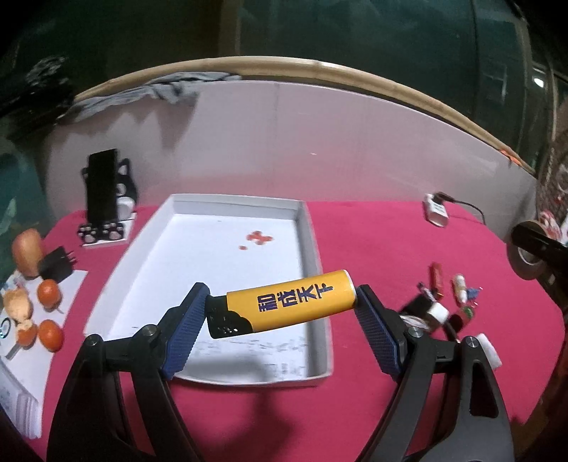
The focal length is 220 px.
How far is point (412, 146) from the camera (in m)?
0.44
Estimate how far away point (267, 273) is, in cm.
29.2
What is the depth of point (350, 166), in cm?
44.2
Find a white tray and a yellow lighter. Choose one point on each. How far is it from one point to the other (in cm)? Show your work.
White tray: at (190, 242), depth ≈ 32.7 cm
Yellow lighter: at (294, 302), depth ≈ 10.2 cm
Difference in the image plane ≈ 15.1 cm
Depth difference = 32.7 − 10.2 = 22.5 cm
Distance = √(difference in the image plane² + depth difference²) = √(15.1² + 22.5²) = 27.1 cm
